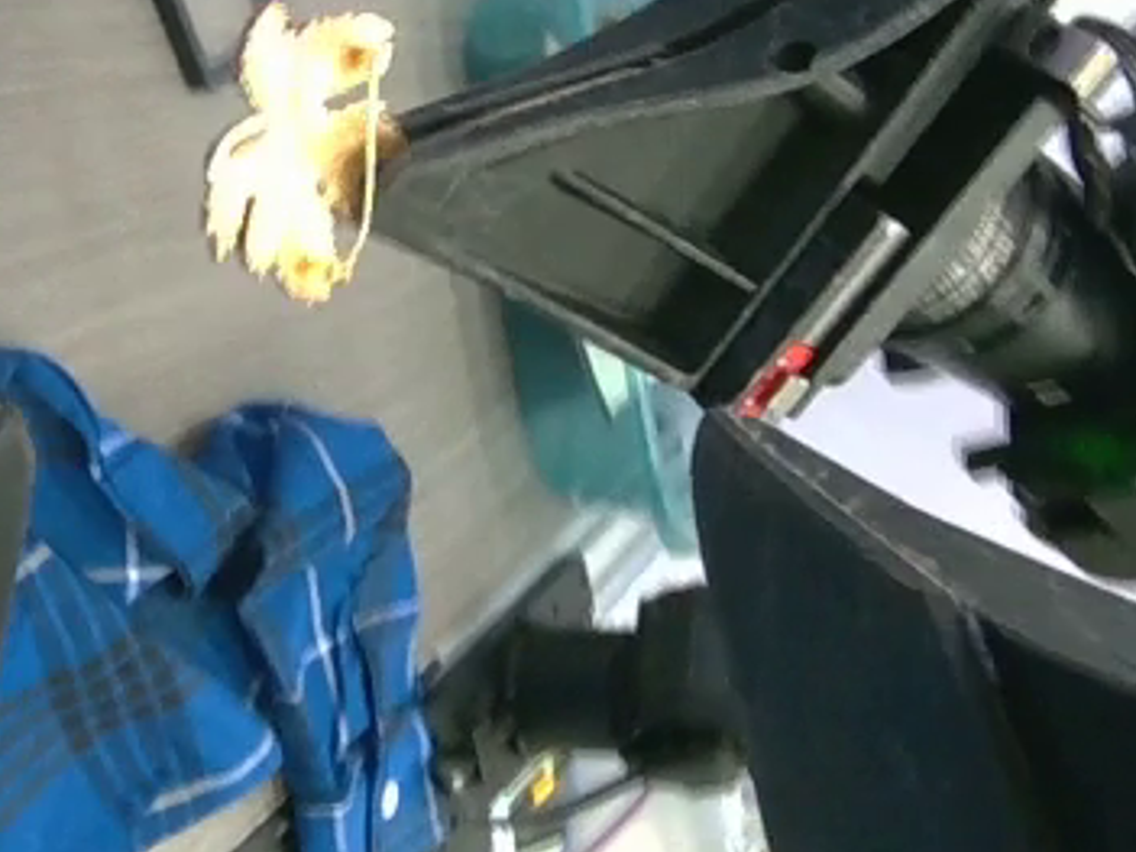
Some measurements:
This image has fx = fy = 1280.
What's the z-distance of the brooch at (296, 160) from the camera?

20.1 centimeters

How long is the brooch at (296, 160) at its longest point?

4.3 centimeters

